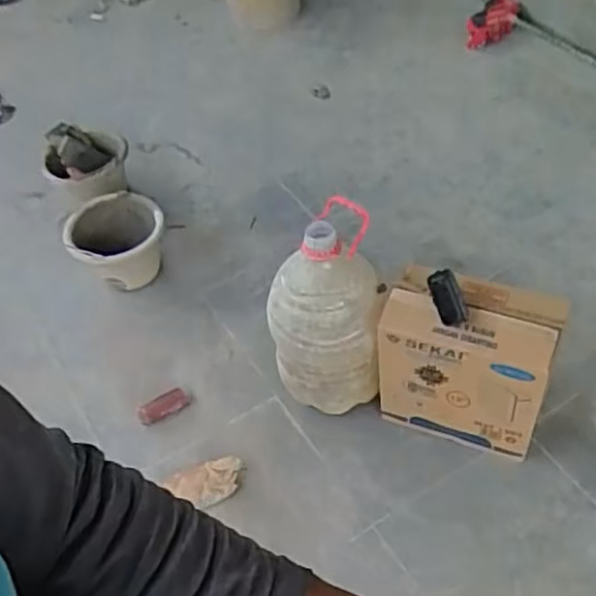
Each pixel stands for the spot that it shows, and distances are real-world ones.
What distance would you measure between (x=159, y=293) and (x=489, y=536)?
1072 millimetres

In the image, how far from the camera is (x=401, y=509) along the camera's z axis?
1.45 metres

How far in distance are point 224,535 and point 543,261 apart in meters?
1.63

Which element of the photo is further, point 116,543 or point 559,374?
point 559,374

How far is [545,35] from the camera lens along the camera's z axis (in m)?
2.37

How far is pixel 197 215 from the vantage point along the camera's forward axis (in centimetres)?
221.9

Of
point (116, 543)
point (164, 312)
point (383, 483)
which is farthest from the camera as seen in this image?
point (164, 312)

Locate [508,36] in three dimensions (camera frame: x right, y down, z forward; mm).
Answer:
(705, -854, 2437)

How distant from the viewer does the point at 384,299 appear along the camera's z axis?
1386 mm

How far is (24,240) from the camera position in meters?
2.21

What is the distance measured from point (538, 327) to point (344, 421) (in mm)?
521

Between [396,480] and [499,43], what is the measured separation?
5.340 ft

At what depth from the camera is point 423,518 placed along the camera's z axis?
1.43 m

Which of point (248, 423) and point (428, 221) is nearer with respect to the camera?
point (248, 423)

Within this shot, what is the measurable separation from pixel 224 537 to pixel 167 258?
1585mm

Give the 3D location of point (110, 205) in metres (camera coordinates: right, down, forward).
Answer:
(-0.486, -0.230, 1.924)

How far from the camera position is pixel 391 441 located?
5.072 feet

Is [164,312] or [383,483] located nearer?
[383,483]

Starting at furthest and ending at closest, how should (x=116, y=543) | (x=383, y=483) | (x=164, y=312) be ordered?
(x=164, y=312)
(x=383, y=483)
(x=116, y=543)

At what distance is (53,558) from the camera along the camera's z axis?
357 mm

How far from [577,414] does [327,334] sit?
635mm

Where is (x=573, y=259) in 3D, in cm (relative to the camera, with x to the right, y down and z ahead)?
(72.6, -9.5, 185.0)

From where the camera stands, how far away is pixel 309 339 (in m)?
1.38
